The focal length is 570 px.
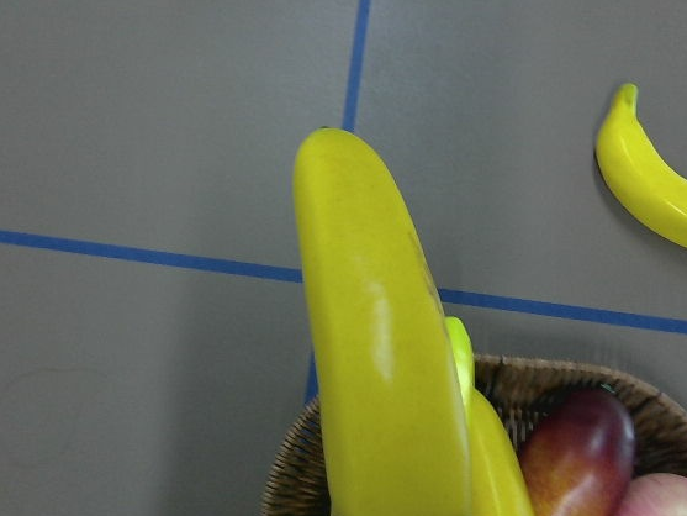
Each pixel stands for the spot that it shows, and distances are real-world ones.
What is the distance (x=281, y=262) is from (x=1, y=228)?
214 millimetres

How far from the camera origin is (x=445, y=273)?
430 millimetres

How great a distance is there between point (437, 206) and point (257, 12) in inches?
8.70

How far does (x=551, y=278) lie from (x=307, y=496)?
0.236 m

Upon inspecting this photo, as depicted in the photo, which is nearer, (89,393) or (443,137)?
(89,393)

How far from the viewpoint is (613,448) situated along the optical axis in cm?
31.9

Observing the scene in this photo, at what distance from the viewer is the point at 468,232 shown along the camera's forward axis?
43.5 cm

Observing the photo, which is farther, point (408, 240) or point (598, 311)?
point (598, 311)

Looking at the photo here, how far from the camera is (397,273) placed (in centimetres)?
15.6

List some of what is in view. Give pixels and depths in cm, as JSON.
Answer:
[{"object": "basket", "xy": [551, 379], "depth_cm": 34.6}]

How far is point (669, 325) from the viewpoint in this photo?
422 millimetres

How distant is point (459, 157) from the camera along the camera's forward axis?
44.7 cm

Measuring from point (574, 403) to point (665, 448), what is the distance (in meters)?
0.067

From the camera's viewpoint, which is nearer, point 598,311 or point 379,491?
point 379,491

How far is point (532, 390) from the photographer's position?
1.155 ft

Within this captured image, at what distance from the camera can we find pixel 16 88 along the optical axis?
0.457m

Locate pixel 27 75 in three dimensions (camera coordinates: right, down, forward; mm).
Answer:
(-255, -147, 459)

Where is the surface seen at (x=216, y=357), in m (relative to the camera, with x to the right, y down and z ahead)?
(-0.092, 0.072, 0.418)
